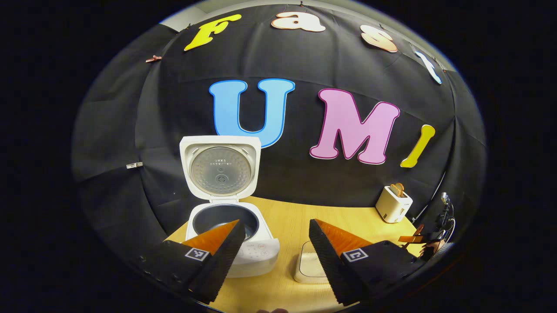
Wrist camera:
Q1. Which one is less deep in the scene, pixel <275, 81> or the light wooden table at <287, 217>?
A1. pixel <275, 81>

Q2. how far away is the white rice cooker at <253, 254> from the camera in this shot
A2. 22.0 centimetres

Q3. For this image, determine the depth of pixel <237, 91>.
A3. 43.9 centimetres

Q4. Is the separation between pixel <349, 227> and the camera under 100 centimetres?
A4. yes

Q5. What is the depth value of pixel <290, 119>?
A5. 47.4 centimetres

Q6. Compute the norm of the vector from the light wooden table at <287, 217> to pixel <290, 119>.
A6. 49.1 centimetres

Q7. Is the gap between the camera and pixel <255, 193> smaller than 110 centimetres?
A7. yes

